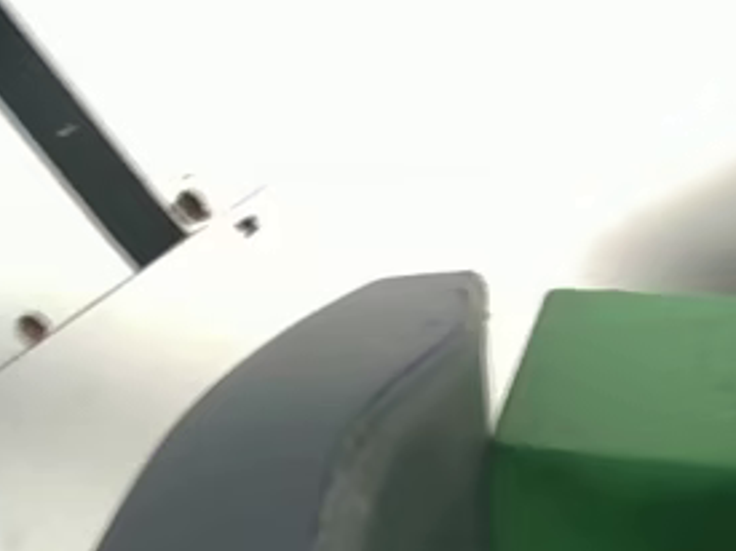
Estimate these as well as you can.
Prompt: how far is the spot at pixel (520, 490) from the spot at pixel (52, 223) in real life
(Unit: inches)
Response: approximately 7.1 inches

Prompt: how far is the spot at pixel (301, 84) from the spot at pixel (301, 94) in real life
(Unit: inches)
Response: approximately 0.1 inches

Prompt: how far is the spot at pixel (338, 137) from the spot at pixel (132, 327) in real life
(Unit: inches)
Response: approximately 3.1 inches

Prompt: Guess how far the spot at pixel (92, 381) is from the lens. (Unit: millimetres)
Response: approximately 281 millimetres

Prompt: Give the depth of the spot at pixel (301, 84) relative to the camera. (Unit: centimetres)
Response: approximately 22.4 centimetres

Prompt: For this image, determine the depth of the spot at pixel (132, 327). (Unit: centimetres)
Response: approximately 26.8 centimetres

